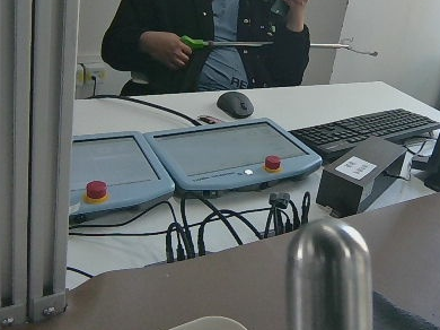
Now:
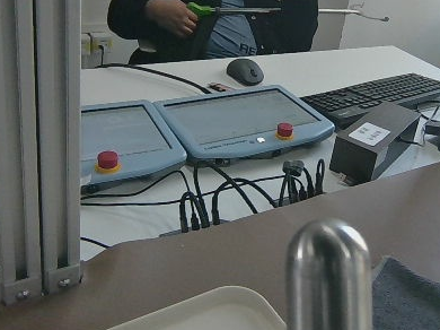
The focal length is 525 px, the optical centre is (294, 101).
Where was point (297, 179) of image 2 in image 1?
[283, 211]
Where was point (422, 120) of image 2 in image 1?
[409, 155]
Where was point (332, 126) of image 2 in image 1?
[319, 159]
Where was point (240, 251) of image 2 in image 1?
[224, 282]
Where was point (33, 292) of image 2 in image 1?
[17, 319]
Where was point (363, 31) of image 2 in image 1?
[353, 65]
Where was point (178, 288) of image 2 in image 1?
[162, 318]
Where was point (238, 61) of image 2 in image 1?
[229, 94]
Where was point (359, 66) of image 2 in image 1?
[348, 100]
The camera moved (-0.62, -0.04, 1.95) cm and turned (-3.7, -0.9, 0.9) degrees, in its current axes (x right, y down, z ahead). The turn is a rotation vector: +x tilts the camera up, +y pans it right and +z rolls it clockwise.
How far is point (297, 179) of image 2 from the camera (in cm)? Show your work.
Match in image 1: (283, 211)
Lens distortion: small
Without the rotation = (283, 211) rotated by (3.7, 0.9, -0.9) degrees = (293, 176)
Parallax in x = 293 - 297 = -4 px, too small to triangulate
Depth by eye ≈ 77.8 cm
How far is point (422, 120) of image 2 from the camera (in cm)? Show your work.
Match in image 1: (409, 155)
Lens distortion: small
Without the rotation = (409, 155) rotated by (3.7, 0.9, -0.9) degrees = (418, 119)
Parallax in x = 418 - 422 = -4 px, too small to triangulate
Depth by eye ≈ 120.0 cm
